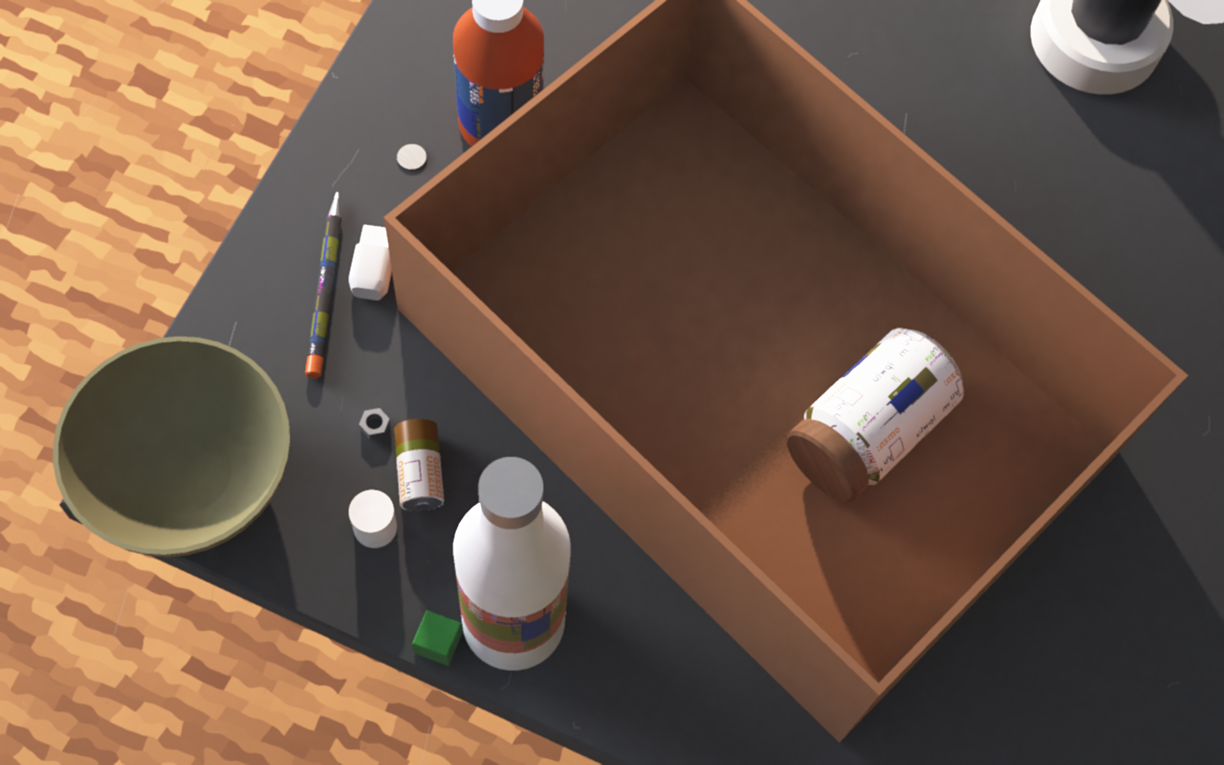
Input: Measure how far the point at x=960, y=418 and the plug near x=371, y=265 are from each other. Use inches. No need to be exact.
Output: Roughly 15 inches in a straight line.
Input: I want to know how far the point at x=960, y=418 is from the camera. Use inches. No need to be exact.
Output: It's roughly 42 inches from the lens.
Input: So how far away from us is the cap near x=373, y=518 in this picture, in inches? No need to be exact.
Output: 39 inches or so.
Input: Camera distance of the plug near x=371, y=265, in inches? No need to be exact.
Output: I'd say 42 inches.
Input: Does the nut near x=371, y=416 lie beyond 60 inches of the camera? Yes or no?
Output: no
